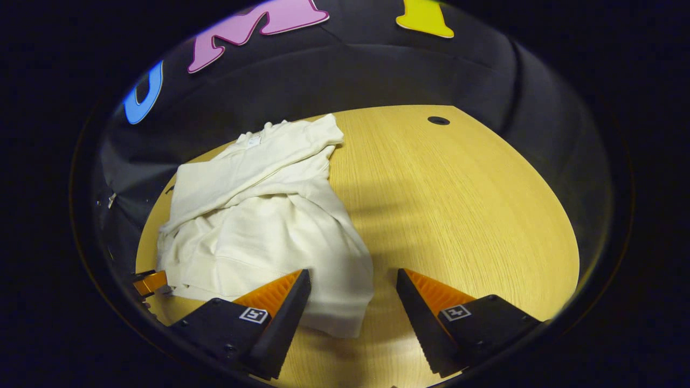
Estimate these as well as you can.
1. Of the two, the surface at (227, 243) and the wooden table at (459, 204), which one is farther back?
the wooden table at (459, 204)
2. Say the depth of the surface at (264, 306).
7.9 cm
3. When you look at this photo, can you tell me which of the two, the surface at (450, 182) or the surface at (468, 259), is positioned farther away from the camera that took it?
the surface at (450, 182)
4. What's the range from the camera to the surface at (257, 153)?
32.7 cm
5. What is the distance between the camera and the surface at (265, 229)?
17.7 cm
